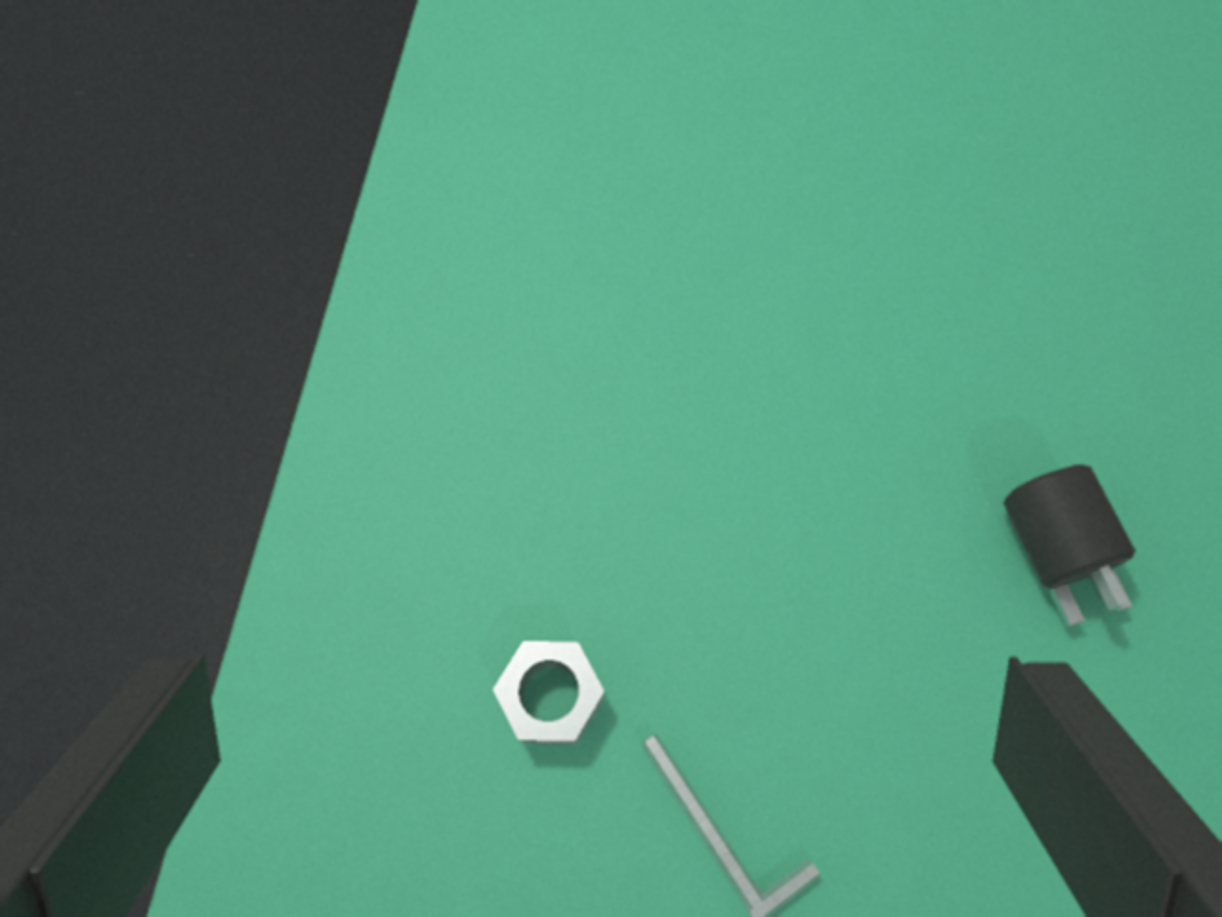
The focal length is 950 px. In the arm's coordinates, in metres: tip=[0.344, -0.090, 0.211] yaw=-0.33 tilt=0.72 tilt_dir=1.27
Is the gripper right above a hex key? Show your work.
Hex key: pixel (720, 843)
Spot straight below the gripper: (619, 795)
Error right in the image ≈ 0.040 m
Error up in the image ≈ -0.018 m
Image right, in the arm's axes = (cos(yaw), sin(yaw)) = (cos(-0.33), sin(-0.33)) = (0.946, -0.324)
Image up, in the arm's axes = (-sin(yaw), cos(yaw)) = (0.324, 0.946)
Move = error right * image right + error up * image up = 0.040 * (0.946, -0.324) + (-0.018) * (0.324, 0.946) = (0.032, -0.030) m
Target = tip + move = (0.344, -0.090) + (0.032, -0.030) = (0.376, -0.120) m
Distance to move = sqrt(0.032^2 + (-0.030)^2) = 0.044 m
Lined up (within 0.02 m)? 0.044 >= 0.02, so no
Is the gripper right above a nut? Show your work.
Nut: pixel (535, 663)
Spot straight below the gripper: (619, 795)
Error right in the image ≈ -0.034 m
Error up in the image ≈ 0.050 m
Image right, in the arm's axes = (cos(yaw), sin(yaw)) = (cos(-0.33), sin(-0.33)) = (0.946, -0.324)
Image up, in the arm's axes = (-sin(yaw), cos(yaw)) = (0.324, 0.946)
Move = error right * image right + error up * image up = -0.034 * (0.946, -0.324) + 0.050 * (0.324, 0.946) = (-0.016, 0.058) m
Target = tip + move = (0.344, -0.090) + (-0.016, 0.058) = (0.328, -0.032) m
Distance to move = sqrt((-0.016)^2 + 0.058^2) = 0.060 m
Lined up (within 0.02 m)? 0.060 >= 0.02, so no
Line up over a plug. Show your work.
Plug: pixel (1072, 535)
Spot straight below the gripper: (619, 795)
Error right in the image ≈ 0.185 m
Error up in the image ≈ 0.099 m
Image right, in the arm's axes = (cos(yaw), sin(yaw)) = (cos(-0.33), sin(-0.33)) = (0.946, -0.324)
Image up, in the arm's axes = (-sin(yaw), cos(yaw)) = (0.324, 0.946)
Move = error right * image right + error up * image up = 0.185 * (0.946, -0.324) + 0.099 * (0.324, 0.946) = (0.207, 0.034) m
Target = tip + move = (0.344, -0.090) + (0.207, 0.034) = (0.551, -0.056) m
Distance to move = sqrt(0.207^2 + 0.034^2) = 0.210 m
Lined up to begin with (within 0.02 m)? 0.210 >= 0.02, so no
